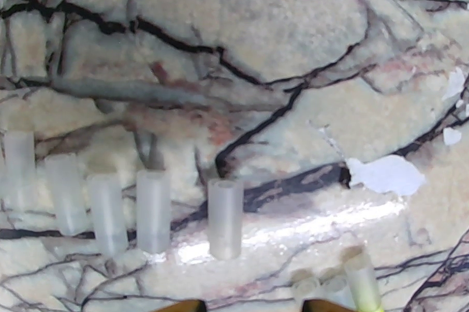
Q: Which way should a wrist camera swing, left or right, to re-center its view from the pen cap near (153, 185) to the translucent whitish plastic cap near (224, 194)?
A: right
Q: If this photo were printed mirror-reversed across a two-page spread, which page would the pen cap near (153, 185) be on, right or left?
A: right
